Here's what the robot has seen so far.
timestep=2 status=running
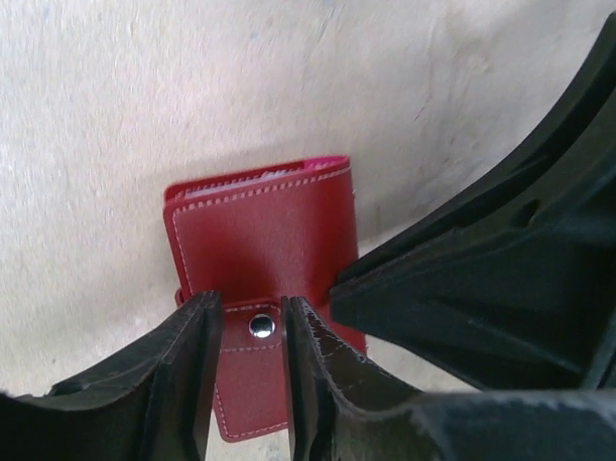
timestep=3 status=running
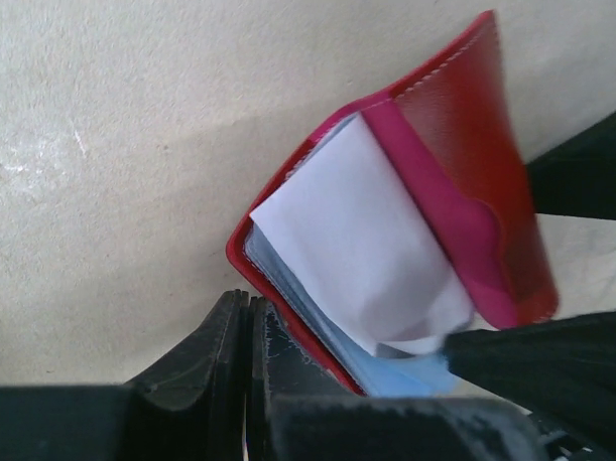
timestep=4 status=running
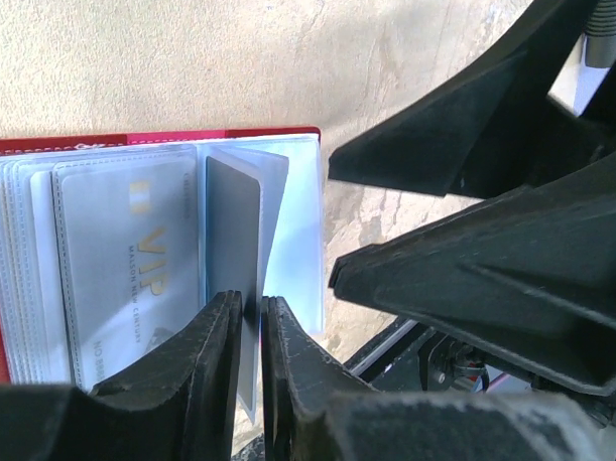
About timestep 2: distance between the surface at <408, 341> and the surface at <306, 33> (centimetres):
12
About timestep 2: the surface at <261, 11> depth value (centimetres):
16
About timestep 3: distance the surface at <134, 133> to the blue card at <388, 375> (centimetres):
12
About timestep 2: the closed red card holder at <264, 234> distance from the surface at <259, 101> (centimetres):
5
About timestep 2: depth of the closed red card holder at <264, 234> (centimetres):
16
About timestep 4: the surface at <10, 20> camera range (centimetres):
12
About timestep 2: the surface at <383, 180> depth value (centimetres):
20
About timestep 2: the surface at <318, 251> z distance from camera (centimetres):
17
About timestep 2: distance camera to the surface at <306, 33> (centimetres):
17
